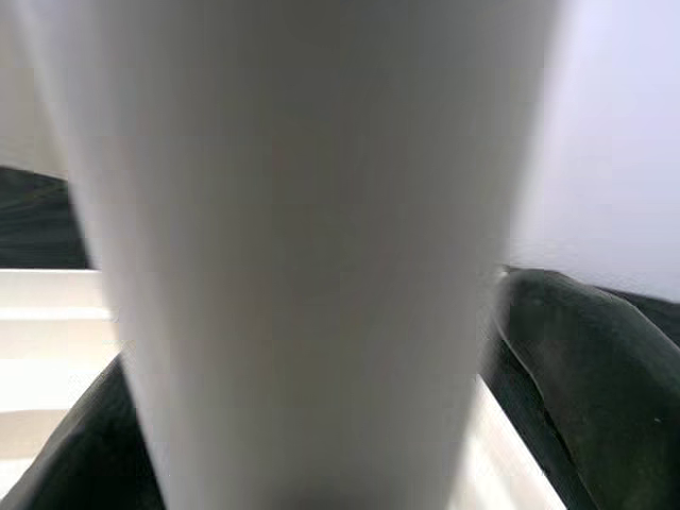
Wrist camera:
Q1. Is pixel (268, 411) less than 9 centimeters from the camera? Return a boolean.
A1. True

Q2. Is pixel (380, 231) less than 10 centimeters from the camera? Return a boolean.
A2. True

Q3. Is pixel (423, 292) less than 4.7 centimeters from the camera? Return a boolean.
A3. False

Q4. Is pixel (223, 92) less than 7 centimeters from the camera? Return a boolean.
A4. True

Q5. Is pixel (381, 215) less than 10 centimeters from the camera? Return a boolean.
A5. True

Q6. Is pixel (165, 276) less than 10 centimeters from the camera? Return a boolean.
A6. True

